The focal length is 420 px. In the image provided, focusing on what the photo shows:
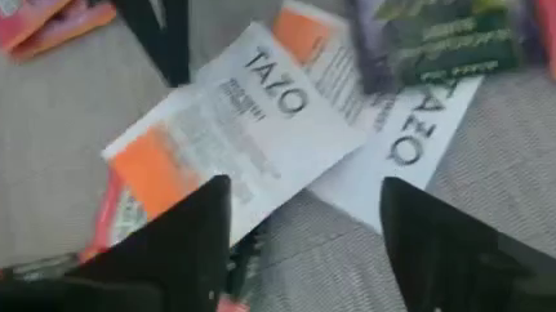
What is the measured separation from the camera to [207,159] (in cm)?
15.7

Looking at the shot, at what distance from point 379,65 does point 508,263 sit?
96 millimetres

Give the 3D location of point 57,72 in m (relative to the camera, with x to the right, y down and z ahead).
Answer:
(-0.109, -0.041, 0.202)

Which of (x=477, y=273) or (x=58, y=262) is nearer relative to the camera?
(x=477, y=273)

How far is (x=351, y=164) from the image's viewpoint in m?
0.144

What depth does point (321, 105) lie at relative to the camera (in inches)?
5.98

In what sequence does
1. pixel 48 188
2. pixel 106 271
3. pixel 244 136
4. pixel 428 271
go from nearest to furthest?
pixel 106 271
pixel 428 271
pixel 244 136
pixel 48 188

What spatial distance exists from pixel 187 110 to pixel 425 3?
0.098 metres

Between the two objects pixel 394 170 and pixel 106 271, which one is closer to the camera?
pixel 106 271

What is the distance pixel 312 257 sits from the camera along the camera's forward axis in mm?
144

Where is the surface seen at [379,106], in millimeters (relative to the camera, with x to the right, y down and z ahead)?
(35, -17, 146)

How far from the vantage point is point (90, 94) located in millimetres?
192

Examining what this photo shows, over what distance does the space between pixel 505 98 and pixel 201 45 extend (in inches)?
4.65

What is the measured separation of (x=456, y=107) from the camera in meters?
0.139

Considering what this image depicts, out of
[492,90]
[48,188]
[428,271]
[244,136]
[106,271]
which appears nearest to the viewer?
[106,271]

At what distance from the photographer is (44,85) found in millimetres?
203

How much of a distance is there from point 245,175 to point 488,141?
8.1 cm

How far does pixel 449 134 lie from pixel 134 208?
119mm

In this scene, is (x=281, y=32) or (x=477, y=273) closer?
(x=477, y=273)

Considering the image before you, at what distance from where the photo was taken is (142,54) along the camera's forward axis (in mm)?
188

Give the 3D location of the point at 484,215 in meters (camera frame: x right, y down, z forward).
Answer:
(0.064, 0.018, 0.131)

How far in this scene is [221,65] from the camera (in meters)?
0.172

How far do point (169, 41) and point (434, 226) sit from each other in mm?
108
